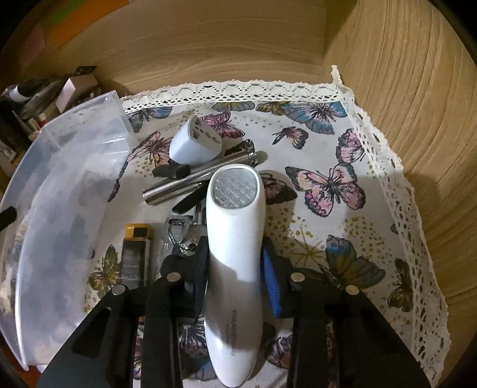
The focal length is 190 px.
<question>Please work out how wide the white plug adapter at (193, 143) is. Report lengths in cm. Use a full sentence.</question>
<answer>Measured across, the white plug adapter at (193, 143) comes to 3.8 cm.</answer>
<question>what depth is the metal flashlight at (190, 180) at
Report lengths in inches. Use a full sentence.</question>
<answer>From the lens, the metal flashlight at (190, 180) is about 5.8 in away.</answer>
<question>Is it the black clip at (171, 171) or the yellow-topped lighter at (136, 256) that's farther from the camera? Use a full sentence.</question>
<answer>Of the black clip at (171, 171) and the yellow-topped lighter at (136, 256), the one sitting further away is the black clip.</answer>
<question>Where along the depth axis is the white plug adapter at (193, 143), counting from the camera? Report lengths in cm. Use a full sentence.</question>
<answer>The white plug adapter at (193, 143) has a depth from the camera of 13.5 cm.</answer>
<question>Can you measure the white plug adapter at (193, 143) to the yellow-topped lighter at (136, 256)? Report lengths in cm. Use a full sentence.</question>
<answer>The 3D distance between the white plug adapter at (193, 143) and the yellow-topped lighter at (136, 256) comes to 9.5 cm.</answer>
